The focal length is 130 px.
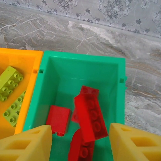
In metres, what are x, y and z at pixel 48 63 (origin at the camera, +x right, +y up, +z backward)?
(-0.048, 0.025, -0.194)

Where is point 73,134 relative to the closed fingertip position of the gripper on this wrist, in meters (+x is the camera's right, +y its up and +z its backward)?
(-0.013, -0.058, -0.130)

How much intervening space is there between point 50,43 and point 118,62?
0.586 feet

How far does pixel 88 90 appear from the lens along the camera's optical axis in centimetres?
22.6

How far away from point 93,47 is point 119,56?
5.9 cm

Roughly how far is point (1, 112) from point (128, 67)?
0.859 ft

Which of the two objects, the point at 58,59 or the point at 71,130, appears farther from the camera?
the point at 71,130

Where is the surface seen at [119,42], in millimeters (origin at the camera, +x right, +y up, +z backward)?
(86, 83, -286)

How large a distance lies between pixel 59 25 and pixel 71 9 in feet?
0.16

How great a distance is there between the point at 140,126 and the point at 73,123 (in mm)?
117

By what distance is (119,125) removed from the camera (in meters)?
0.09

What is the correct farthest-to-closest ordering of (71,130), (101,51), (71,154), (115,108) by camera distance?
(101,51), (71,130), (71,154), (115,108)

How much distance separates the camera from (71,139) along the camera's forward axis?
0.726 ft

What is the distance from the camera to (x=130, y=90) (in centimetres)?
24.7

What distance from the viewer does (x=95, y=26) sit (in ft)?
1.01

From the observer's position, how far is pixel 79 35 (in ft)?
0.99

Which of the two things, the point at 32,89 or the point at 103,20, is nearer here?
the point at 32,89

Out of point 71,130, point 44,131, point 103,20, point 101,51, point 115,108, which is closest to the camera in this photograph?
point 44,131

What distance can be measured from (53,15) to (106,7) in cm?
13.4

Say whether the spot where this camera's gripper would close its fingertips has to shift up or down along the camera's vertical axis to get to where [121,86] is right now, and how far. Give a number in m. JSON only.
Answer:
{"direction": "up", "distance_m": 0.028}

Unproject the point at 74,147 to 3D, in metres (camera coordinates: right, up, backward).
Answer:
(-0.009, -0.098, -0.192)

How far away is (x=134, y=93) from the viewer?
0.24 metres

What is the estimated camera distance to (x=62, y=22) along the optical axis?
1.042ft

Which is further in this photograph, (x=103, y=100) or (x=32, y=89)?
(x=103, y=100)

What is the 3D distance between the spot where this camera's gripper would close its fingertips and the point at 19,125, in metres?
0.10

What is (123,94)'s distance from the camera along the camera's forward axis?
16.7 centimetres

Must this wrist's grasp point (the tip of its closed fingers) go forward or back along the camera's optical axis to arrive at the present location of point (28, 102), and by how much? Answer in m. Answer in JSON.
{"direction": "forward", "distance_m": 0.079}
